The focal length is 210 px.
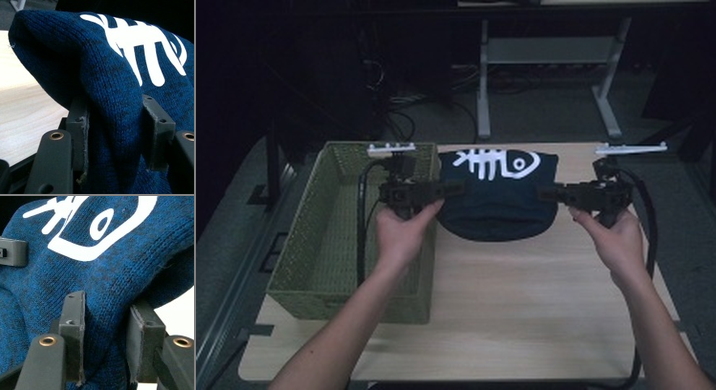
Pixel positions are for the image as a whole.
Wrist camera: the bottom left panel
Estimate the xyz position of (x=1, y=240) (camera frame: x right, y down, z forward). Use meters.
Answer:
(-0.089, -0.049, 0.186)

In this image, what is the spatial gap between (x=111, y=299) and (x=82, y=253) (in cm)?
4.4

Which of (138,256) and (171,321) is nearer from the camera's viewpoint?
(138,256)

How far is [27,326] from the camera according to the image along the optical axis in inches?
5.66

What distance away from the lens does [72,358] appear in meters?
0.071

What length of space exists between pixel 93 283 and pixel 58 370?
0.158ft

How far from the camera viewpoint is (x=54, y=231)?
168 millimetres

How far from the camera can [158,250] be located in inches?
3.03

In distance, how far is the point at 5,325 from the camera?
14.9 centimetres

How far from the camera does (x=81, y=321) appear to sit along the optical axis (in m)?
0.072

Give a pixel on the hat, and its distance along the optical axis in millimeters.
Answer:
(109, 253), 94 millimeters

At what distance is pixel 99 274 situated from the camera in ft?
0.302

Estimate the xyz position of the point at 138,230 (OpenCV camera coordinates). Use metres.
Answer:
(0.017, -0.026, 0.088)

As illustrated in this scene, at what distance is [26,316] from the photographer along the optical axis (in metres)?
0.145

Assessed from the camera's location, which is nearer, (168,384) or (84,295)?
(168,384)

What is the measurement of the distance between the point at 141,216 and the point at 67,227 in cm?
6.1

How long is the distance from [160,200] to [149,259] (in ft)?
0.107

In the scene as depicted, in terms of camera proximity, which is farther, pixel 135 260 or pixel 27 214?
pixel 27 214
